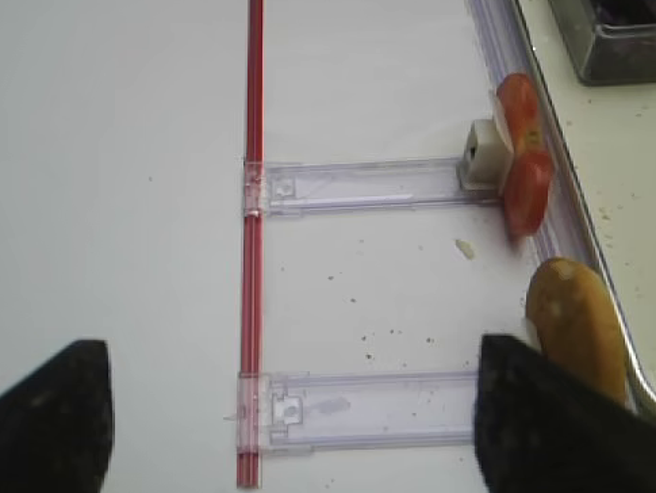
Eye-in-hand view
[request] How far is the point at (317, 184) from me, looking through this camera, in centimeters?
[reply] About 41.1 centimeters.
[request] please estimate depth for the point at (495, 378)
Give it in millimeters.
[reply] It's roughly 111 millimeters from the lens.
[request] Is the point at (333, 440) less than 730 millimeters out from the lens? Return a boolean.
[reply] True
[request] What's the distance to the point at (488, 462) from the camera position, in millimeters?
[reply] 116 millimeters from the camera.
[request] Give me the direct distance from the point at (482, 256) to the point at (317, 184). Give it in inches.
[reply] About 4.2 inches, straight-line.
